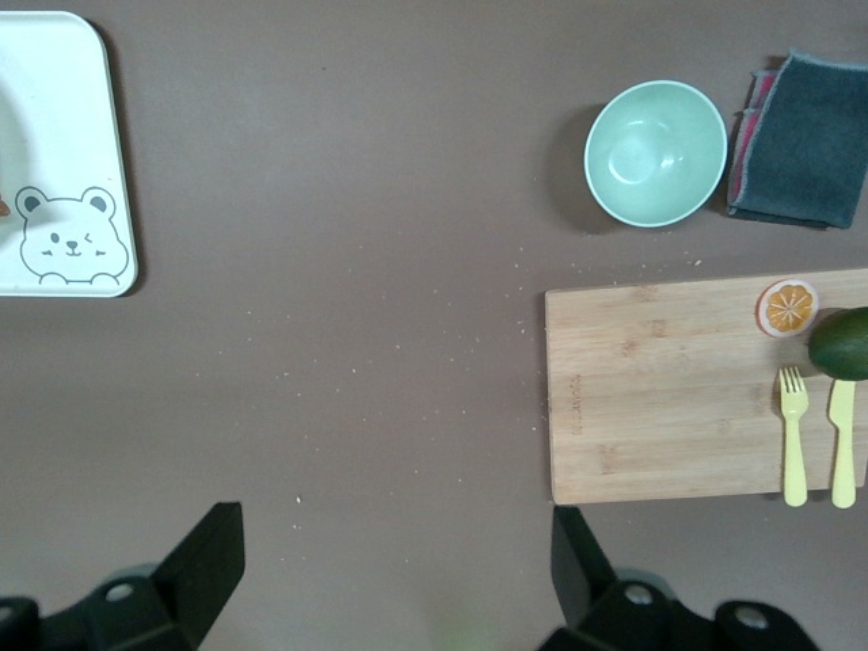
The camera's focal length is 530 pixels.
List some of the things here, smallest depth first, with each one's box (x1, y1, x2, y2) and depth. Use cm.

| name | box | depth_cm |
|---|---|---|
| green avocado | [808, 307, 868, 381] | 47.0 |
| dark teal cloth | [730, 52, 868, 228] | 47.3 |
| mint green bowl | [585, 80, 727, 228] | 47.8 |
| orange slice | [757, 279, 819, 338] | 50.5 |
| yellow fork | [778, 368, 808, 507] | 52.0 |
| yellow knife | [829, 380, 856, 509] | 52.7 |
| wooden cutting board | [545, 270, 868, 505] | 53.6 |
| white bear tray | [0, 12, 137, 297] | 53.8 |

